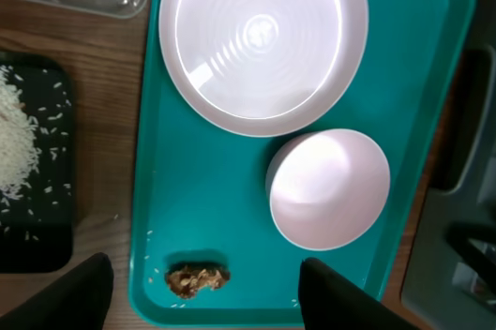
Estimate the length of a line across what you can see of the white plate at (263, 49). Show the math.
True size ~ 18.2 cm
Opposite edges: (166, 64), (358, 64)
Size in the image = 358 - 166 = 192 px
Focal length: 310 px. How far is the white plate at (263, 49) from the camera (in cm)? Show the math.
Distance from the camera = focal length * true size / size in the image = 310 * 18.2 / 192 = 29.4 cm
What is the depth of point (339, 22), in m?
0.282
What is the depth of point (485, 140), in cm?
30.3
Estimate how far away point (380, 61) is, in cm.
30.6
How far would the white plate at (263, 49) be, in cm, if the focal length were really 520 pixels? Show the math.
Distance from the camera = focal length * true size / size in the image = 520 * 18.2 / 192 = 49.3 cm
